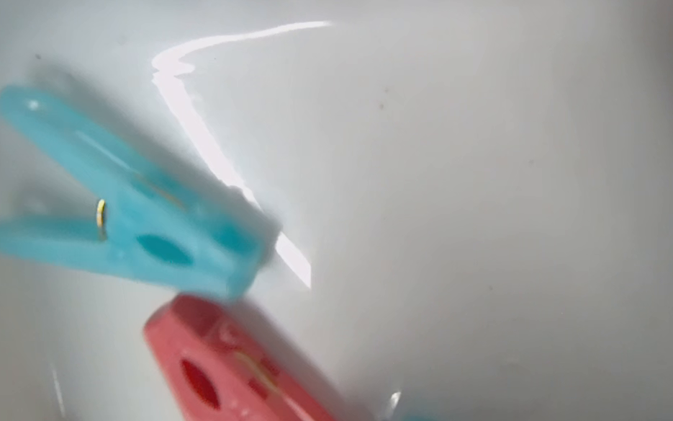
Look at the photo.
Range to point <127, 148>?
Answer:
About 96 mm.
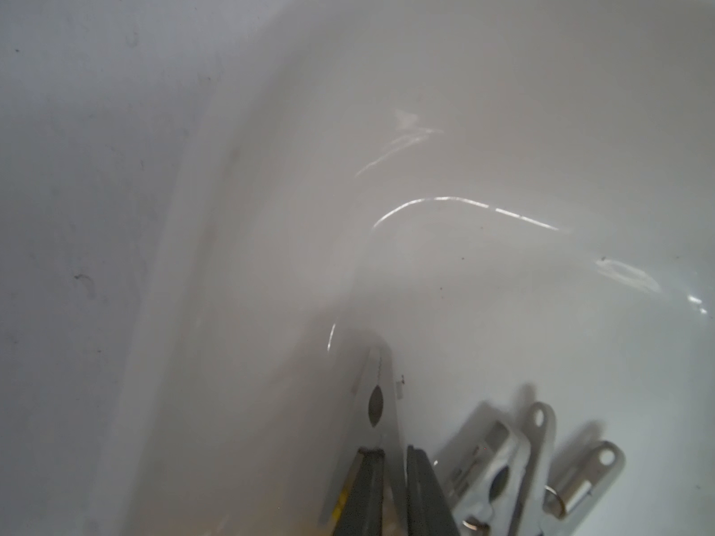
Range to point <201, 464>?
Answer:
About 104 mm.
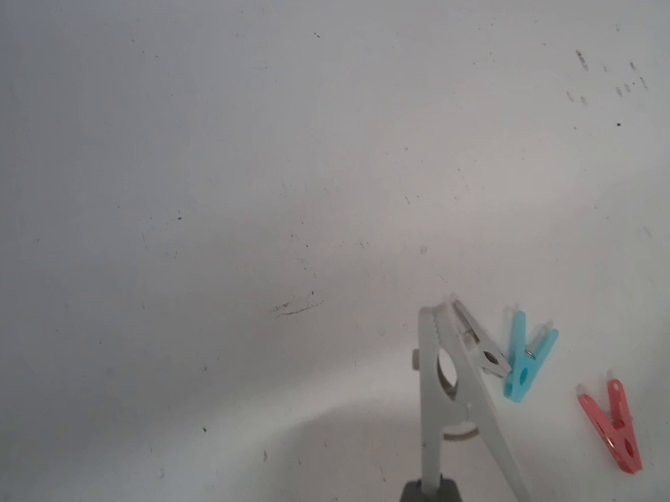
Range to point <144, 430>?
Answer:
About 211 mm.
